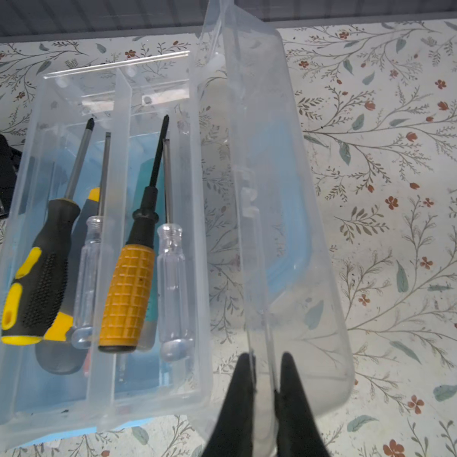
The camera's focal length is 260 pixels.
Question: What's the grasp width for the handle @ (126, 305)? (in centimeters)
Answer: 2.0 cm

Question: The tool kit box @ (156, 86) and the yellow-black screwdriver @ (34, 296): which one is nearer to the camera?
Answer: the yellow-black screwdriver

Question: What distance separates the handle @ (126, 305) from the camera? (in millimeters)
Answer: 128 mm

